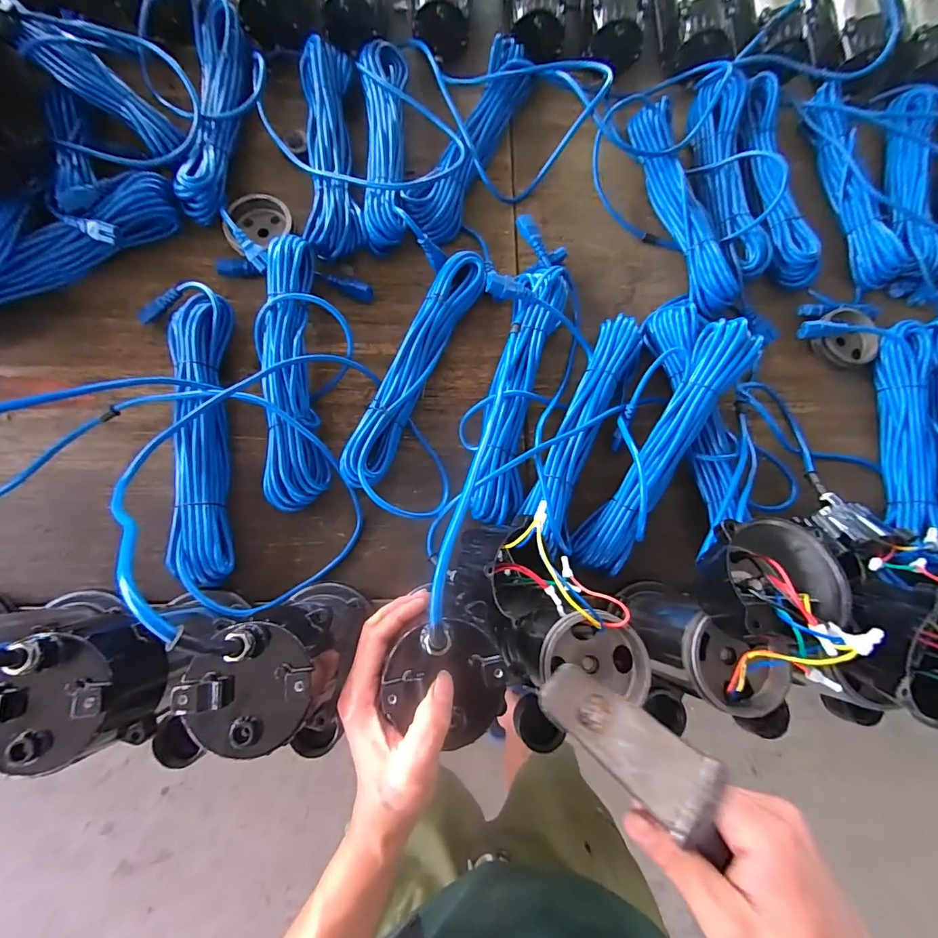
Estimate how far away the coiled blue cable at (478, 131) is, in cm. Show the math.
Edge pixels: (521, 47), (433, 241)
Physical span ≈ 31.5 cm
Span in pixels = √((521 − 433)² + (241 − 47)²) = 213 px
Focal length ≈ 440 px
Distance = focal length × physical span / span in pixels = 440 × 31.5 / 213 = 65.1 cm
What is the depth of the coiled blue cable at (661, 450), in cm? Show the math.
Edge pixels: (746, 319), (586, 566)
Physical span ≈ 35.3 cm
Span in pixels = √((746 − 586)² + (566 − 319)²) = 294 px
Distance = focal length × physical span / span in pixels = 440 × 35.3 / 294 = 52.8 cm
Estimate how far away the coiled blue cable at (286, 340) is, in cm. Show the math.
Edge pixels: (282, 235), (299, 509)
Physical span ≈ 34.0 cm
Span in pixels = √((299 − 282)² + (509 − 235)²) = 275 px
Distance = focal length × physical span / span in pixels = 440 × 34.0 / 275 = 54.4 cm
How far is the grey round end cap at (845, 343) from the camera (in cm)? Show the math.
Edge pixels: (809, 342), (879, 342)
Physical span ≈ 10.3 cm
Span in pixels = 879 − 809 = 70 px
Distance = focal length × physical span / span in pixels = 440 × 10.3 / 70 = 64.7 cm
